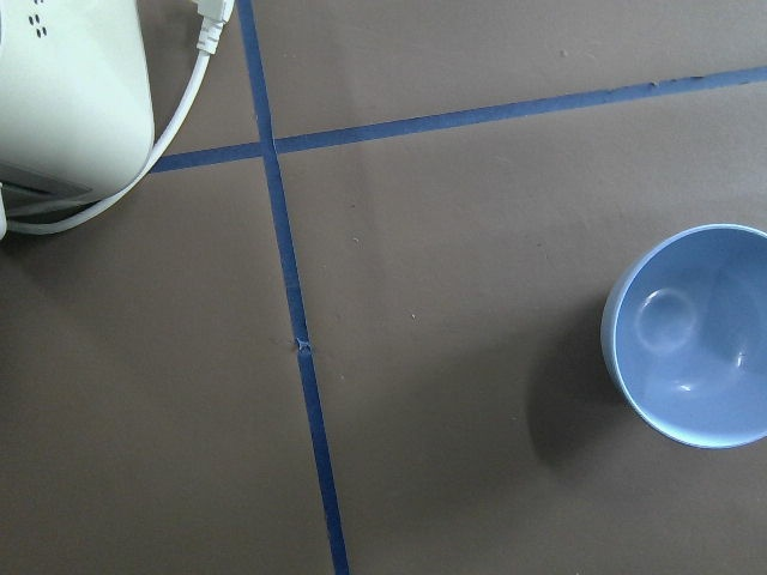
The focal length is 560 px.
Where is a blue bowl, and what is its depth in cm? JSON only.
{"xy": [695, 334], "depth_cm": 36.8}
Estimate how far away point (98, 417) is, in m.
0.362
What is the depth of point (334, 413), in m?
0.370
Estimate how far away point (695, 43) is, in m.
0.374
